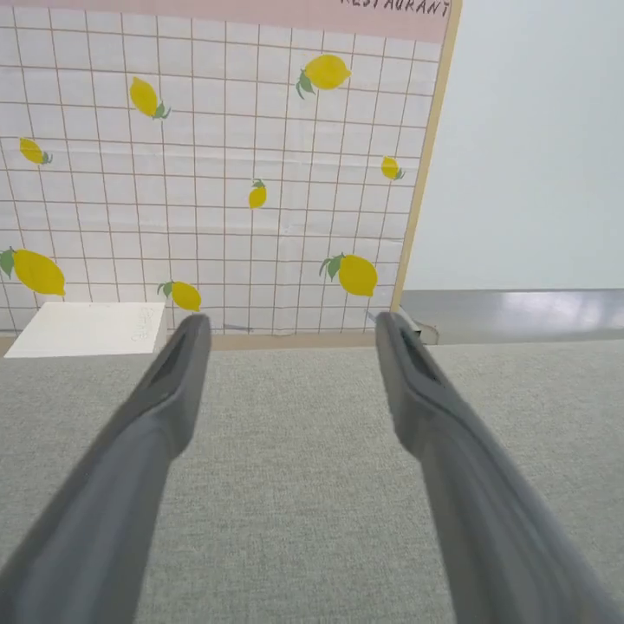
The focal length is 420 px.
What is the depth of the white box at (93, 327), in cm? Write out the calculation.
Actual size ≈ 22.9 cm
Endpoints: (23, 330), (161, 326)
Size in pixels = √((161 - 23)² + (330 - 326)²) = 138 px
Distance = focal length × actual size / size in pixels = 420 × 22.9 / 138 = 69.7 cm
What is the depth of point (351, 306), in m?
0.87
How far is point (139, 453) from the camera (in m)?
0.07
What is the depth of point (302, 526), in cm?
18.5
